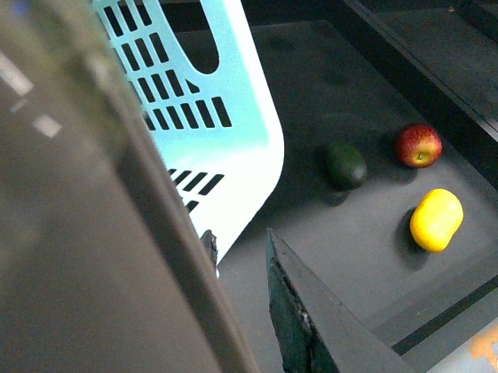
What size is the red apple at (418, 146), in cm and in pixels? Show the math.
Actual span ≈ 8.0 cm
Opposite edges: (418, 123), (418, 167)
Span in the image = 167 - 123 = 44 px
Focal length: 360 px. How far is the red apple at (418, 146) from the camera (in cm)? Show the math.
Distance = focal length × actual span / span in the image = 360 × 8.0 / 44 = 65.5 cm
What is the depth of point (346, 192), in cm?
58.3
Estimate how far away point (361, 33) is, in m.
0.85
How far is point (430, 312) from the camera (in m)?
0.49
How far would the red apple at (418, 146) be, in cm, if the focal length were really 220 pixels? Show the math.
Distance = focal length × actual span / span in the image = 220 × 8.0 / 44 = 40.0 cm
